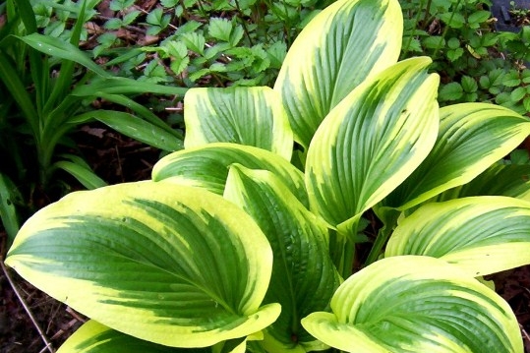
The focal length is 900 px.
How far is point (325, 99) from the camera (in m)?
0.858
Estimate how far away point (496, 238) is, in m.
0.758
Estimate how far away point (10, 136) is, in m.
1.062
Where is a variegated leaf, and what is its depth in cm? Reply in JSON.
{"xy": [151, 263], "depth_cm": 69.6}
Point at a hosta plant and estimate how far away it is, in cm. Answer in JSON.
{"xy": [294, 281], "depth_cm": 77.0}
